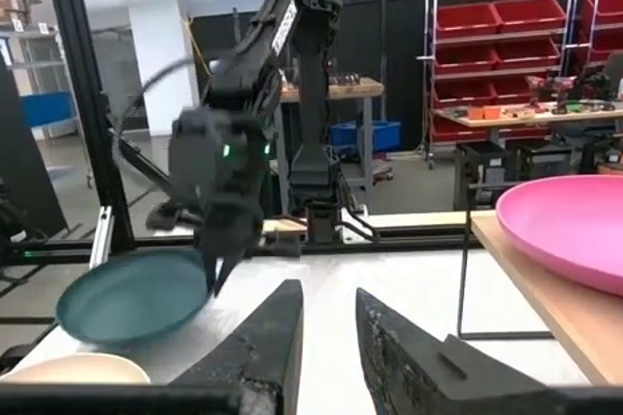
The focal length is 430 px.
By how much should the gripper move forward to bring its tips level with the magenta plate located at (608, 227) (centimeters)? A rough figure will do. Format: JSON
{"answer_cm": 24}
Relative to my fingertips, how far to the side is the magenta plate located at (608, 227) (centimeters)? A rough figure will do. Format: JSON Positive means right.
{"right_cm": 27}
